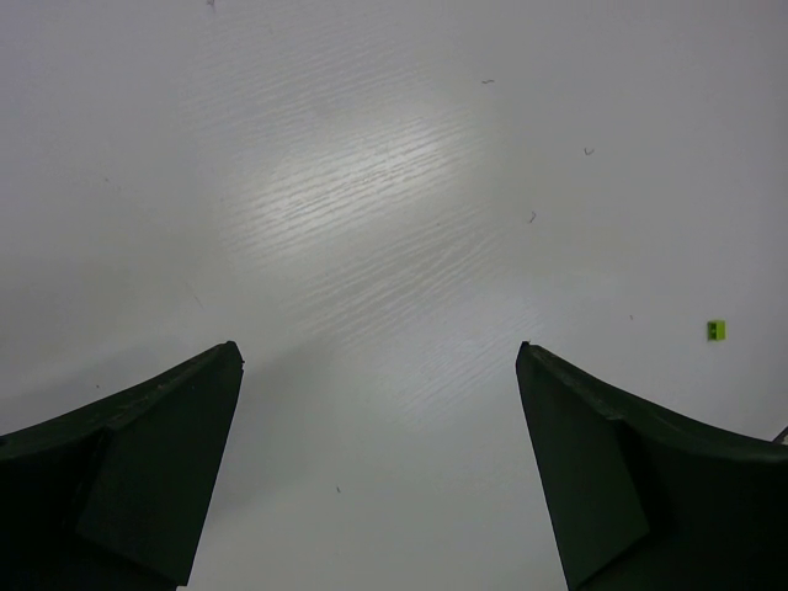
The z-distance from the camera to the lime-green lego is 0.390 m.
The lime-green lego is positioned to the gripper's right.
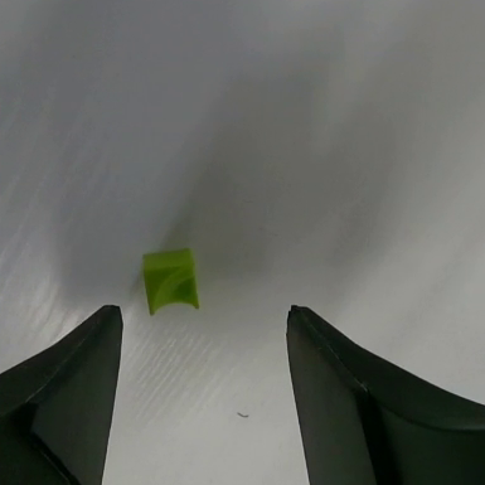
The z-distance from the camera to the lime yellow-green lego is 0.154 m.
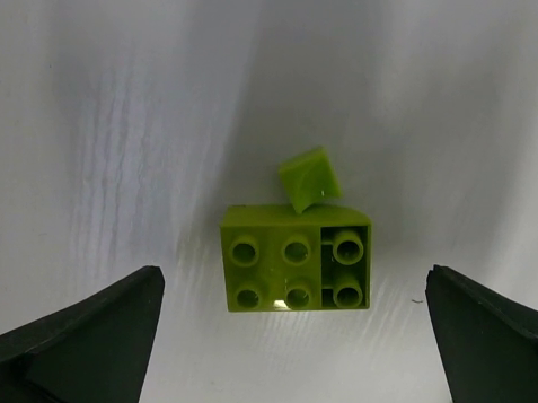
The z-distance from the camera to the lime-green lego located at (289, 261) is 0.137 m.
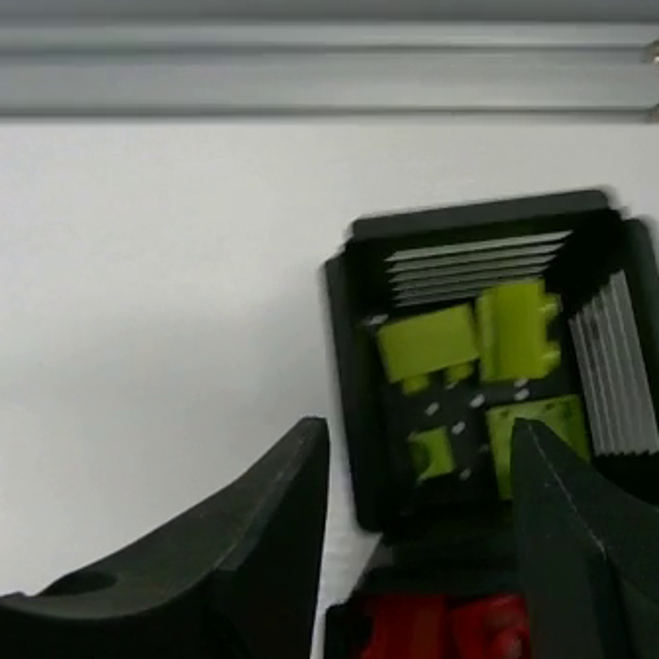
The z-distance from the camera to the lime yellow-green lego located at (512, 310) is 0.248 m.
